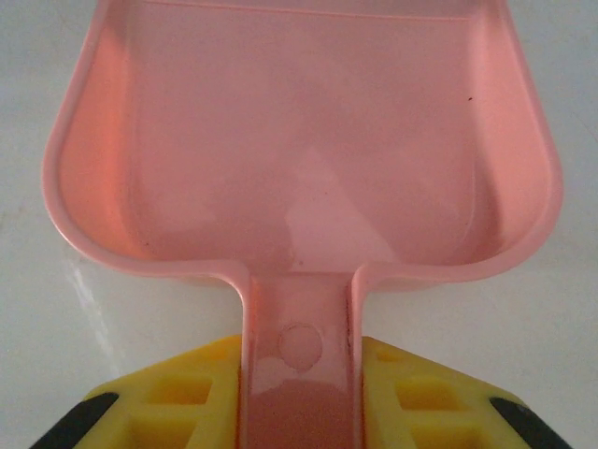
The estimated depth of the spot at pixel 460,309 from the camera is 127 mm.
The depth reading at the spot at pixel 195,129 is 129 mm.
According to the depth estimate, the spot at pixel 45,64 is 134 mm from the camera.
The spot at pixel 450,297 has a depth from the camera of 127 mm.
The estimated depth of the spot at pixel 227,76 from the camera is 134 mm.
